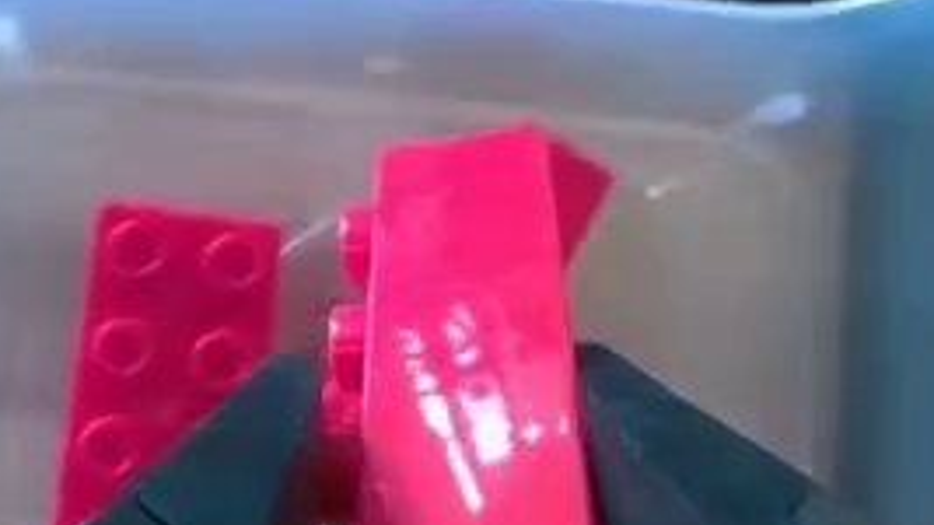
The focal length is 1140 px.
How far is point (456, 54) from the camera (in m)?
0.220
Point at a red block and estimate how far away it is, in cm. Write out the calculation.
Pixel: (467, 383)
Endpoints: (353, 483), (588, 475)
Apparent size = √((588 − 353)² + (483 − 475)²) = 235 px
Actual size ≈ 1.8 cm
Distance from the camera = focal length × actual size / apparent size = 1140 × 1.8 / 235 = 8.7 cm
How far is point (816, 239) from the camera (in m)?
0.229
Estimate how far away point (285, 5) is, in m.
0.182
